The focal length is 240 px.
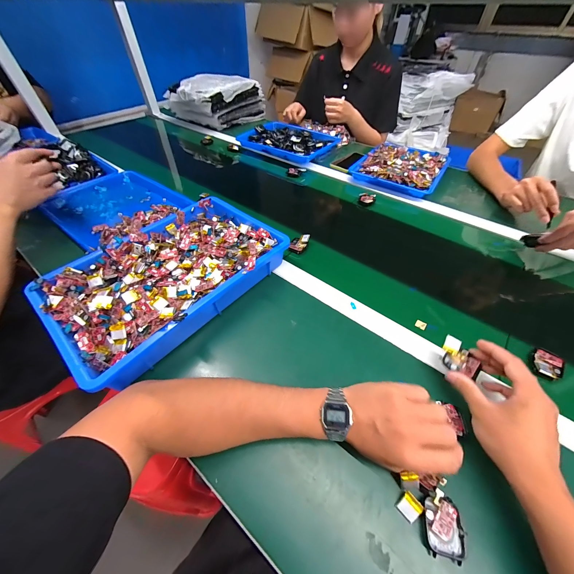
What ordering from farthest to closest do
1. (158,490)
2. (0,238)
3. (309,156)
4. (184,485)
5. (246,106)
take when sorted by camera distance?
(246,106) → (309,156) → (184,485) → (158,490) → (0,238)

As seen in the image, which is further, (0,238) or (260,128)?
(260,128)

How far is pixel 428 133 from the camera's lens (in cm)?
124.7

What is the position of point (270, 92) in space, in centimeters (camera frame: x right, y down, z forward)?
(-13.8, -158.2, 197.6)

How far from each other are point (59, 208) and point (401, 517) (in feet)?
2.88

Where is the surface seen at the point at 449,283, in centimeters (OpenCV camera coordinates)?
(71.3, -1.5, 106.4)

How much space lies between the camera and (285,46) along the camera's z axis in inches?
65.31

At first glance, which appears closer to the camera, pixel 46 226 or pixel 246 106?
pixel 46 226

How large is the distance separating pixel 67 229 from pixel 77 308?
12.43 inches

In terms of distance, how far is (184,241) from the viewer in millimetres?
461

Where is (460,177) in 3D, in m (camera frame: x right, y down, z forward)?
(0.543, -0.341, 0.758)

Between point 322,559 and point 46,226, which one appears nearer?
point 322,559

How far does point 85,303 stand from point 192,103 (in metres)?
0.93

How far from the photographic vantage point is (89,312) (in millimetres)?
345

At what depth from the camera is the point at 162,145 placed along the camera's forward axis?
120.6 centimetres

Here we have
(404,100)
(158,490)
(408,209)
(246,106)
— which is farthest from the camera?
(404,100)

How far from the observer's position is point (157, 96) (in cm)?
111.1

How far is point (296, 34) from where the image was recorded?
1541 millimetres

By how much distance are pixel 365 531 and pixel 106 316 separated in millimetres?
416

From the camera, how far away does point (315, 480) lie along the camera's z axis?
278mm

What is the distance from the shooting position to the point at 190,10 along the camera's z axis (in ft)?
3.77

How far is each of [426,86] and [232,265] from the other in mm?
1401

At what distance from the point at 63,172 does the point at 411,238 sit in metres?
1.35
